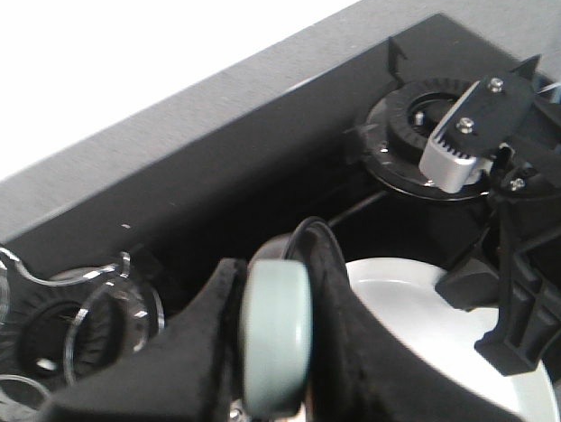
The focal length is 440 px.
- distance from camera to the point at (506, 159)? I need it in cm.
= 21
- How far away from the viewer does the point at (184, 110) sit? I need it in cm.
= 58
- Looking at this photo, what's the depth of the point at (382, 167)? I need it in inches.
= 18
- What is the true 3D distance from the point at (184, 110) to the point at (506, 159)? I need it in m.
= 0.45
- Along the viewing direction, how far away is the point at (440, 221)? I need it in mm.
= 425
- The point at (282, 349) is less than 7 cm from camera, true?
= no
